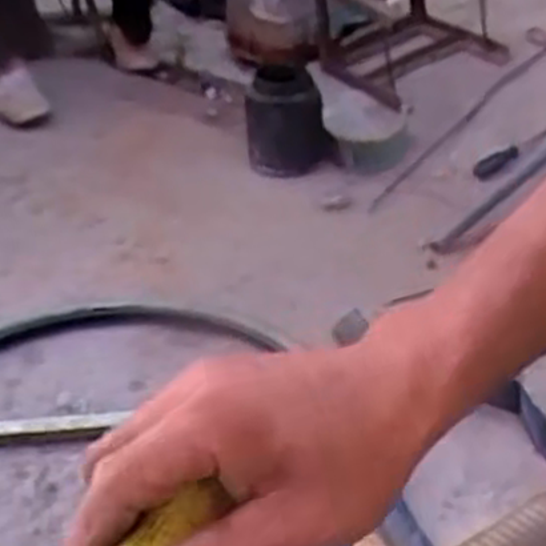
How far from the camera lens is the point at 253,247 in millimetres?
1521

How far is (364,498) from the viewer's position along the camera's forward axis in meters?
0.359

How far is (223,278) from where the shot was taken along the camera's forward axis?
4.931 feet

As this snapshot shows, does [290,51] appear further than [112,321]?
Yes

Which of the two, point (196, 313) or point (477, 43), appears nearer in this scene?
point (196, 313)

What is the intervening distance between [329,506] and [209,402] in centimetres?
5.6

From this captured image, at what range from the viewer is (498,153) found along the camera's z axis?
1.729 m

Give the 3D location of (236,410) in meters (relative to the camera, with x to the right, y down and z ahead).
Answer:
(-0.013, 0.047, 0.350)

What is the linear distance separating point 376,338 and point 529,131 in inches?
56.72

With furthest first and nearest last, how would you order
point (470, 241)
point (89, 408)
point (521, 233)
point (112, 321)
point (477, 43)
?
point (477, 43) → point (470, 241) → point (112, 321) → point (89, 408) → point (521, 233)

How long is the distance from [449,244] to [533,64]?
0.673 m

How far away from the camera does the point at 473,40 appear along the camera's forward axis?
6.958 feet

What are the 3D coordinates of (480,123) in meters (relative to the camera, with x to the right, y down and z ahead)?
(0.386, -0.279, 1.869)

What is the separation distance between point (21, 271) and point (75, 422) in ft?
1.396

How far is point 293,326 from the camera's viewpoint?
1.397 metres

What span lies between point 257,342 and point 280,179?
0.508 metres

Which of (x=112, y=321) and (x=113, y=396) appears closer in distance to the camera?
(x=113, y=396)

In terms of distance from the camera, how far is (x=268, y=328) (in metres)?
1.391

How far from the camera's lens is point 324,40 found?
7.203ft

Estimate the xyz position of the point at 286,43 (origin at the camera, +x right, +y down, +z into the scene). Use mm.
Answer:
(32, -530, 2327)

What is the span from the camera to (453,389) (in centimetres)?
37.5

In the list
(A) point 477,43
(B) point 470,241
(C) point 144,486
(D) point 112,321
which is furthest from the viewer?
(A) point 477,43

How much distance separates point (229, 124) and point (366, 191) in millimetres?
522
